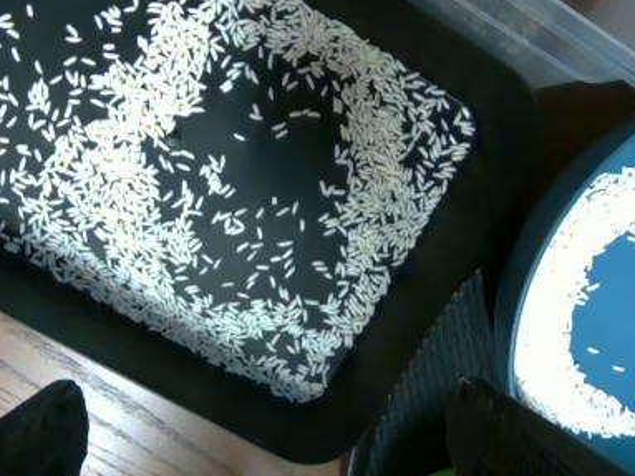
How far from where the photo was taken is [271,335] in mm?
262

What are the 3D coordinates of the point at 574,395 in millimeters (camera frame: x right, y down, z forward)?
(126, 77, 279)

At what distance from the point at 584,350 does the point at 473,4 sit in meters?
0.180

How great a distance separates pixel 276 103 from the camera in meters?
0.247

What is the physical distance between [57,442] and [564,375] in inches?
9.94

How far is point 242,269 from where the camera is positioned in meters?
0.255

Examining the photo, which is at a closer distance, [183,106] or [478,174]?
[183,106]

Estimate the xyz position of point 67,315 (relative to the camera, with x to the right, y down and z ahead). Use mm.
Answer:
(-112, 35, 234)

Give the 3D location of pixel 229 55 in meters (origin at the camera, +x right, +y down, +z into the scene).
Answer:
(-0.040, -0.083, 0.240)

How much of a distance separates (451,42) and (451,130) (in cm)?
4.5

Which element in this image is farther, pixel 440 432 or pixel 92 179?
pixel 440 432

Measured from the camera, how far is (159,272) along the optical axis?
250mm

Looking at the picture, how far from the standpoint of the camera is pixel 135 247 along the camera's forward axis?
0.246 metres

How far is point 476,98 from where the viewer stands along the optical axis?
25.4cm

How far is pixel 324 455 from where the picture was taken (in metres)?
0.233

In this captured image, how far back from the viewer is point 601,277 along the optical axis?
0.884ft

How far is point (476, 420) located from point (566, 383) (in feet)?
0.700

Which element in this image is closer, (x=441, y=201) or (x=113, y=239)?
(x=113, y=239)

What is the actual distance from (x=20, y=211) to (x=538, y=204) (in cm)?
23.6

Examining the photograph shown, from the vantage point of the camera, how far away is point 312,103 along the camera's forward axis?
249 millimetres
